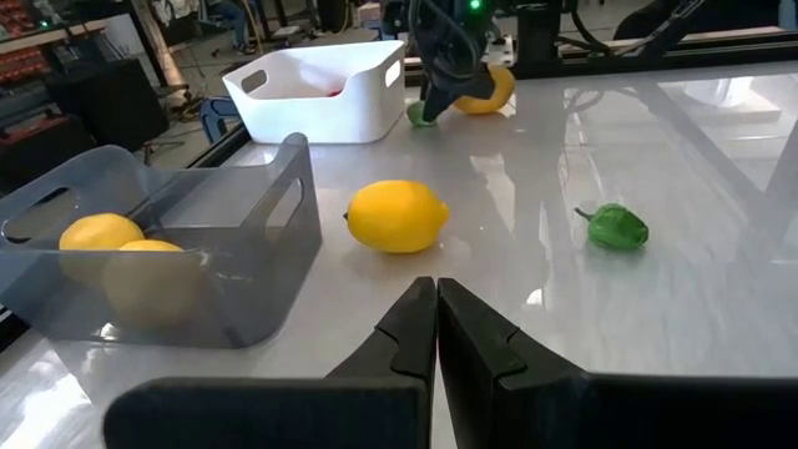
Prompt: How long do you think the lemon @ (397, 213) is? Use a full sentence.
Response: Measured along its longest side, the lemon @ (397, 213) is about 70 millimetres.

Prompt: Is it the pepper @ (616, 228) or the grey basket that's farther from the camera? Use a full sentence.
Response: Of the pepper @ (616, 228) and the grey basket, the one sitting further away is the pepper.

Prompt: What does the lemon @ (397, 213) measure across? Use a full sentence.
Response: The width of the lemon @ (397, 213) is 49 millimetres.

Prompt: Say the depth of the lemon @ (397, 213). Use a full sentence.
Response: The photo places the lemon @ (397, 213) at a depth of 263 millimetres.

